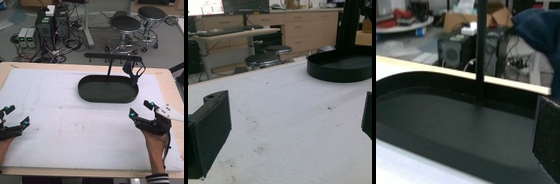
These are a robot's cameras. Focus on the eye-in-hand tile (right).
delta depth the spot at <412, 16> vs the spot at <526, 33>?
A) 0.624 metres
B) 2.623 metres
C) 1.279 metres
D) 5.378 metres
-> B)
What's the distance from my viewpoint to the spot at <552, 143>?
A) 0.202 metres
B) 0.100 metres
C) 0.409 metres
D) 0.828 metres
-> B)
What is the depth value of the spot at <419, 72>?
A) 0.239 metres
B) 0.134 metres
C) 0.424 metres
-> C)
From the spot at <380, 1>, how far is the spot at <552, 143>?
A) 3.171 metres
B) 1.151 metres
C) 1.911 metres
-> A)
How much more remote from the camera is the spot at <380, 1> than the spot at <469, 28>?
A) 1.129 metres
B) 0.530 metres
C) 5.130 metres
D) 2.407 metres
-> A)
